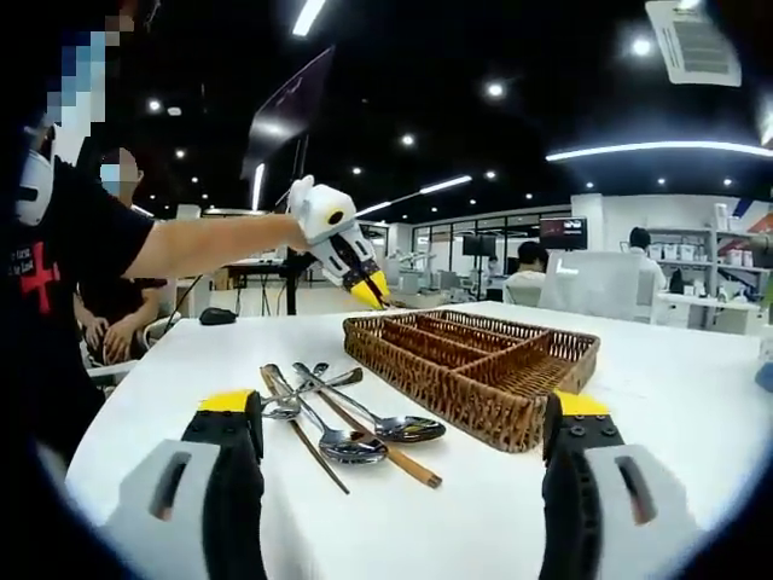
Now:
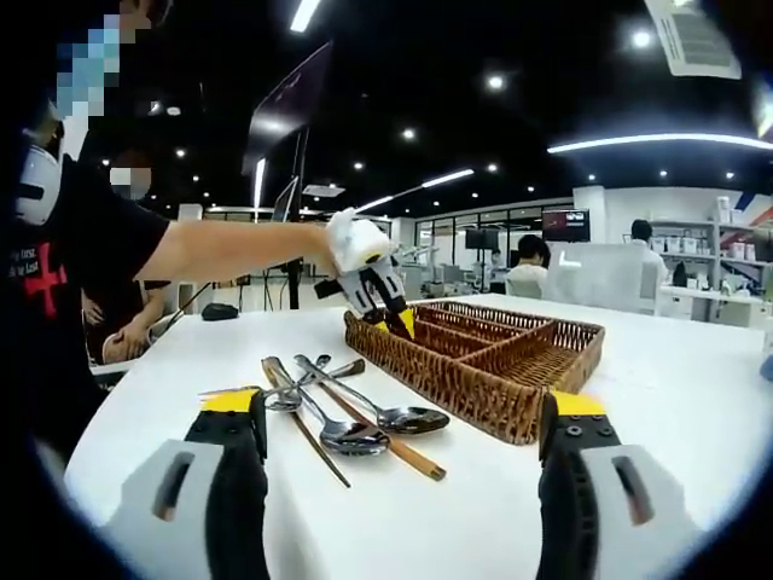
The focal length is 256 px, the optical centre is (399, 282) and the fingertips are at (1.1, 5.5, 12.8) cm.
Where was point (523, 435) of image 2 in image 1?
[517, 444]
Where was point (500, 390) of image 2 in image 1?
[495, 400]
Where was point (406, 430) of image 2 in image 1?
[403, 439]
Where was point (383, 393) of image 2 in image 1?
[381, 402]
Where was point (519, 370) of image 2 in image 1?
[515, 379]
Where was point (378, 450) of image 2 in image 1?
[376, 458]
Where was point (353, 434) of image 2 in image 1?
[351, 442]
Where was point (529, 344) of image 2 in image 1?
[525, 354]
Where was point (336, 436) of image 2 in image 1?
[335, 444]
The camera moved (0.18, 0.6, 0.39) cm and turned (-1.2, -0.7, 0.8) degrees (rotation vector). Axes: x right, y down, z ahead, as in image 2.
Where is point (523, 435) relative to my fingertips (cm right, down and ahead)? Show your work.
Same point in image 1: (517, 444)
Lens distortion: too large to triangulate
Estimated depth ≈ 15.6 cm
Right of the camera ≈ 9.7 cm
Down from the camera ≈ 12.0 cm
Offset = (right, down, depth) - fingertips = (9.7, 12.0, 15.6) - (1.1, 5.5, 12.8) = (8.6, 6.5, 2.8) cm
Would the fingertips close on that exact spot? no
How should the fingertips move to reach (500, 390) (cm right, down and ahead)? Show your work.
Same point in image 1: (495, 400)
Lens distortion: too large to triangulate
Estimated depth ≈ 17.2 cm
Right of the camera ≈ 7.7 cm
Down from the camera ≈ 8.3 cm
Offset = (right, down, depth) - fingertips = (7.7, 8.3, 17.2) - (1.1, 5.5, 12.8) = (6.6, 2.8, 4.4) cm
Would the fingertips close on that exact spot? no
